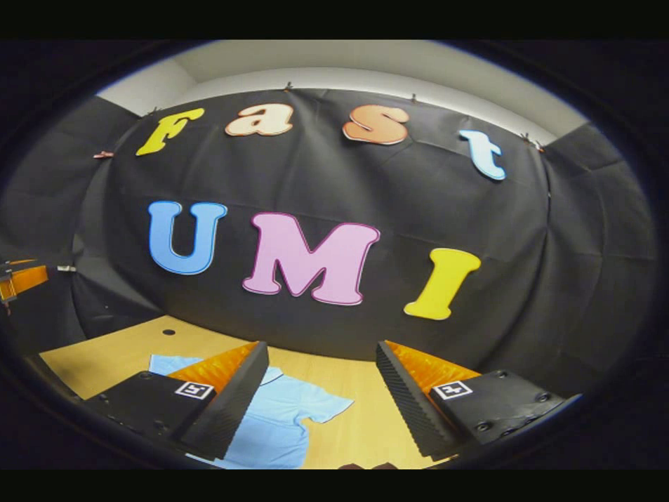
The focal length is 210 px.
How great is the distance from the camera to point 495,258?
0.584m

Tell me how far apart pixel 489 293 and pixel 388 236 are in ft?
1.617

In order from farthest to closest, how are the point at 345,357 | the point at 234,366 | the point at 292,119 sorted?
the point at 345,357 → the point at 292,119 → the point at 234,366

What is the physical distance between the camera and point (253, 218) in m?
0.577

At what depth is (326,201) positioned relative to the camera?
568mm

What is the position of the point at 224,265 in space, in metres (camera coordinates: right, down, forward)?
(-0.344, 0.047, 0.606)

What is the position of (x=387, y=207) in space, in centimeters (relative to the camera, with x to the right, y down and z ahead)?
(14.7, -13.9, 56.9)

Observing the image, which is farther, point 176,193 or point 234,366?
point 176,193

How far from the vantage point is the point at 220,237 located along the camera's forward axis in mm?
584

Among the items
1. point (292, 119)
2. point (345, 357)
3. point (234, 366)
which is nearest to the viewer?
point (234, 366)

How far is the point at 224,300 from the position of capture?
0.643m

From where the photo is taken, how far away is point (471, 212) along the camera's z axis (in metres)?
0.555

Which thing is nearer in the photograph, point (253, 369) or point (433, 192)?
point (253, 369)

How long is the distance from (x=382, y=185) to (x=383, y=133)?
7.47 inches

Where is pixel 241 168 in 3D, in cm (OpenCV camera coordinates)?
(-27.2, -28.6, 54.3)

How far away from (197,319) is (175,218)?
0.452 metres

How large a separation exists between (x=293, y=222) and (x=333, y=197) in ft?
0.439

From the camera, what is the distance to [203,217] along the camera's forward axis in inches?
22.34

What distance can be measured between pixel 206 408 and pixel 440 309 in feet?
2.442

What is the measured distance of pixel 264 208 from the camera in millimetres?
573

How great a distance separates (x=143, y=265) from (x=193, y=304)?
0.281m

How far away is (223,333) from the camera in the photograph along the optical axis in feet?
2.274

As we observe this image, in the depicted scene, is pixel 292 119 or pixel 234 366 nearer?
pixel 234 366
